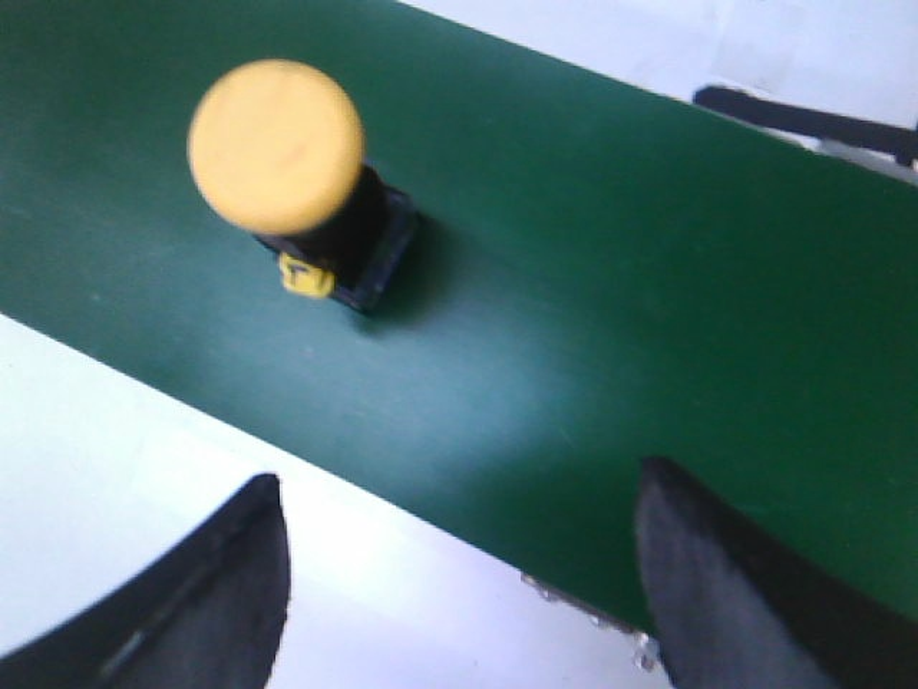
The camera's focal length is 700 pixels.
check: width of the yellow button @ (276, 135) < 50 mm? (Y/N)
Y.
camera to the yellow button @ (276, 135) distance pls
136 mm.
